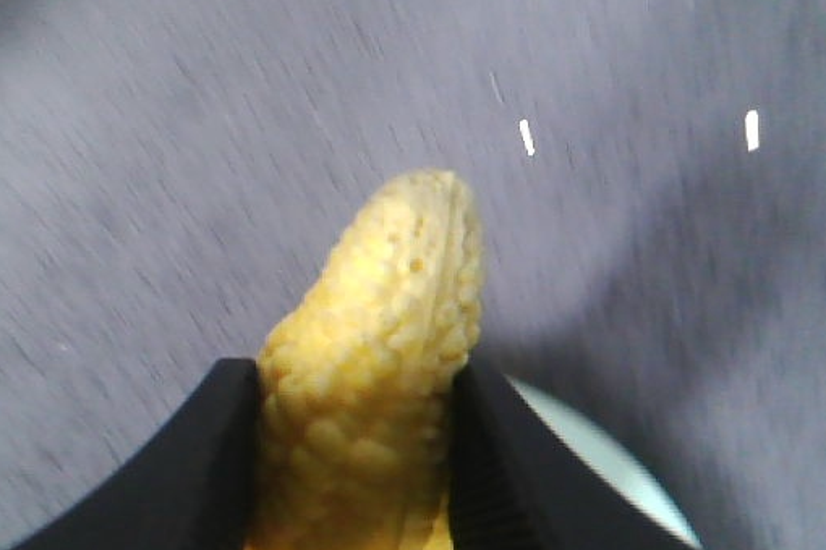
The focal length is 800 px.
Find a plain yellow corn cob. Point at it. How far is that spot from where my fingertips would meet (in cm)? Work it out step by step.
Where the fingertips would meet: pixel (357, 421), depth ~ 12.0 cm
Plain yellow corn cob: pixel (349, 547), depth ~ 9.8 cm
Forward = object depth - fingertip depth = 9.8 - 12.0 = -2.2 cm
Right of the fingertips ~ -0.1 cm
Down from the fingertips ~ 1.0 cm
Straight-line distance = sqrt(forward**2 + right**2 + down**2) = sqrt((-2.2)**2 + (-0.1)**2 + 1.0**2) = 2.4 cm
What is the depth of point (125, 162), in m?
0.337
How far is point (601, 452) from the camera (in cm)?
25.7
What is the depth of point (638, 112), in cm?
30.3
